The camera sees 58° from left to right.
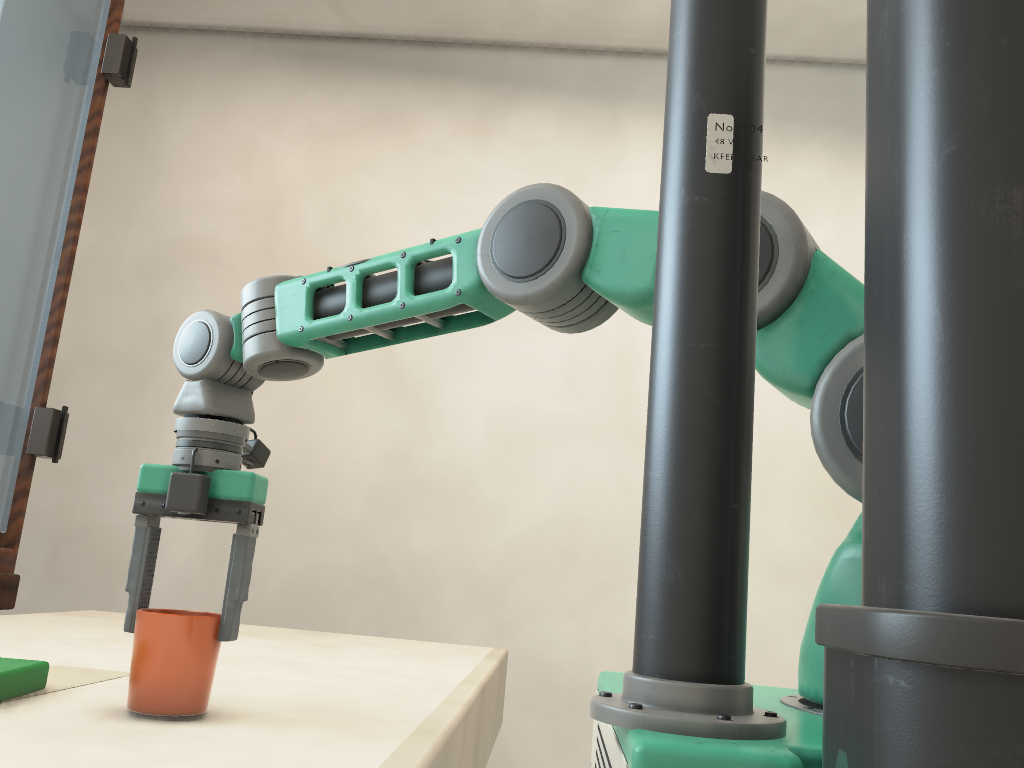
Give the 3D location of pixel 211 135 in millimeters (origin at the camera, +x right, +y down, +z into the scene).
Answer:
(-971, -803, 3001)

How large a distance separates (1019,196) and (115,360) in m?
2.891

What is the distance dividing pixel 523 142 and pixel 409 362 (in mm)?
794

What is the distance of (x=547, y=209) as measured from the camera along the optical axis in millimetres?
698

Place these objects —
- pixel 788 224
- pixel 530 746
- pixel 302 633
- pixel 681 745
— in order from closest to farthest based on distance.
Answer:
pixel 681 745 → pixel 788 224 → pixel 302 633 → pixel 530 746

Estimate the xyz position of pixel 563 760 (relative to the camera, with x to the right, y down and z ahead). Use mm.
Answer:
(142, 1035, 2554)

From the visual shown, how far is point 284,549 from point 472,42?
1.710m

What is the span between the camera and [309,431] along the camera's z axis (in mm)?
2781

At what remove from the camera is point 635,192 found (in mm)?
2894

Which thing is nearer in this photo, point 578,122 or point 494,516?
point 494,516

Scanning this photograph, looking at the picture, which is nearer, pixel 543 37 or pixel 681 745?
pixel 681 745

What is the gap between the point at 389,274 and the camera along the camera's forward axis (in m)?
0.806

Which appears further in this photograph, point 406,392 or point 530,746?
point 406,392

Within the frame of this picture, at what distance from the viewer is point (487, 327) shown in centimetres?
282.4

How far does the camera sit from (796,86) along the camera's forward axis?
2944 millimetres

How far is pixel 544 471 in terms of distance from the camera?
8.935 ft

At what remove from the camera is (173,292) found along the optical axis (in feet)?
9.494

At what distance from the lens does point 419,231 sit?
9.512 feet

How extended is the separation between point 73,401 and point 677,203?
108.86 inches

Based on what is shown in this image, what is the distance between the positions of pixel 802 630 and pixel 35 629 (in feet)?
6.379

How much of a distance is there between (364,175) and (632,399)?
3.623ft

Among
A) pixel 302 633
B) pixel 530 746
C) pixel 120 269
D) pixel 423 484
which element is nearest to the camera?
pixel 302 633

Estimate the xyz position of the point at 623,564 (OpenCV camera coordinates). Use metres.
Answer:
(0.319, 0.516, 2.657)
